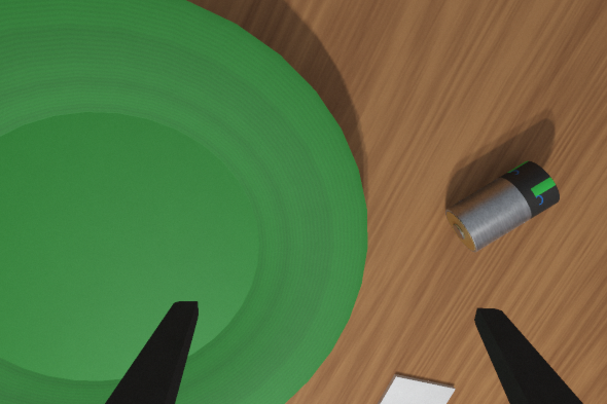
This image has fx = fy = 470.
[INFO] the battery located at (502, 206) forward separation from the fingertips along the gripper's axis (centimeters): 10.2
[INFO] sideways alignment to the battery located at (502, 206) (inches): 3.5 to the right
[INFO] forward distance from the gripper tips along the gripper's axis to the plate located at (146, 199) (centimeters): 8.0
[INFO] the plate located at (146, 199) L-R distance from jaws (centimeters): 7.9 to the left
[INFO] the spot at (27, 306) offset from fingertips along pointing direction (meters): 0.064
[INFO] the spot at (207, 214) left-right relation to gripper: left
